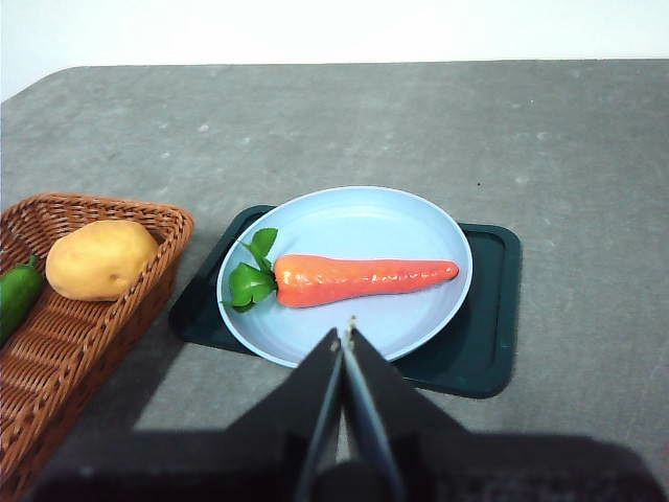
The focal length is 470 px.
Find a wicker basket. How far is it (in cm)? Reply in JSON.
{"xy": [43, 405], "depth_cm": 27.5}
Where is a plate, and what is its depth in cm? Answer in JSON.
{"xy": [349, 222], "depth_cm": 43.2}
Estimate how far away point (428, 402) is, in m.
0.090
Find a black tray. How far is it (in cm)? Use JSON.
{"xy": [465, 361], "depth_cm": 32.1}
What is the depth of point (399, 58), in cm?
70.4
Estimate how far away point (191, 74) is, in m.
0.783
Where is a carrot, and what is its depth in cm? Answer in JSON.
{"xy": [303, 279], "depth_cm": 34.7}
